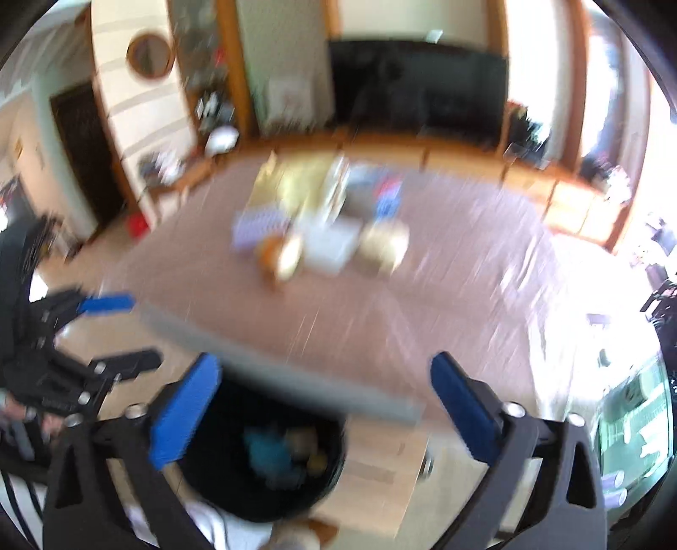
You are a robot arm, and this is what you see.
Prompt: Is the surface at (188,86) or is the surface at (261,275) the farther one from the camera?
Response: the surface at (188,86)

Prompt: how far away is the surface at (256,239) from the camera in this shot
Response: 29.3 centimeters

Prompt: Quick check: how far is the surface at (188,86) from the surface at (256,239)?
Response: 239.6 centimeters

